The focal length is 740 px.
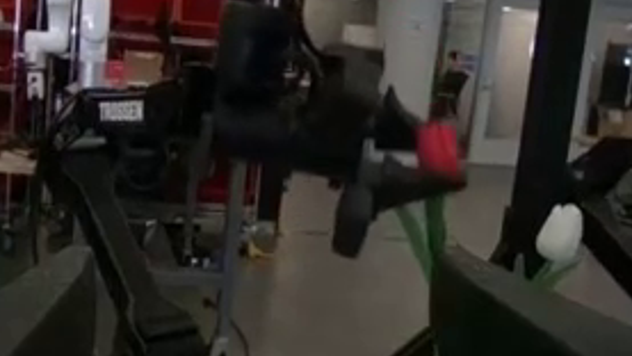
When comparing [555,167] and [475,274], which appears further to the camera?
[555,167]

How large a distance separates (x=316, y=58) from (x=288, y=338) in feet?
9.477

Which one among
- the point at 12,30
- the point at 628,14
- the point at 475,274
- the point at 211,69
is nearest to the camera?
the point at 475,274

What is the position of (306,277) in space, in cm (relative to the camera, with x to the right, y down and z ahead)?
(-6.5, 55.1, 416.5)

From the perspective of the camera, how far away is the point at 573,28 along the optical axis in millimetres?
717

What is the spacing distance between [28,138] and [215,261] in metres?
1.218

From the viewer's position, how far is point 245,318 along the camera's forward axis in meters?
3.512

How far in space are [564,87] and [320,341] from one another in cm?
277.8

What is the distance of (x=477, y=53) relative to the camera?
5787mm

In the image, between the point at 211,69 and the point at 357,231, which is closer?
the point at 357,231

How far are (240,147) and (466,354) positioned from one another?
0.490m

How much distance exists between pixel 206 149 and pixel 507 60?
18.092ft

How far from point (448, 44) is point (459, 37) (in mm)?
99

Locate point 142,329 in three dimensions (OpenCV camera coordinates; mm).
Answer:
(-168, 146, 699)

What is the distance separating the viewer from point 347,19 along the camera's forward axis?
5.685 m

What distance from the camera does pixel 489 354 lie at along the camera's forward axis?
9.4cm

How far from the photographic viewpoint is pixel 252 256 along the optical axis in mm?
4404

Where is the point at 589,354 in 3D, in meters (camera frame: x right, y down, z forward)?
(0.026, 0.017, 0.077)

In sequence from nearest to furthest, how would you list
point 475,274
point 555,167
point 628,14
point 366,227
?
point 475,274, point 366,227, point 555,167, point 628,14

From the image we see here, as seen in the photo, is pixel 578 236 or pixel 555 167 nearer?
pixel 578 236

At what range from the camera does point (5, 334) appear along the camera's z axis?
7.3 cm

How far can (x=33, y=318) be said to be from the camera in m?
0.078

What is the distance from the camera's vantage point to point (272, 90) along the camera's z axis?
0.577m
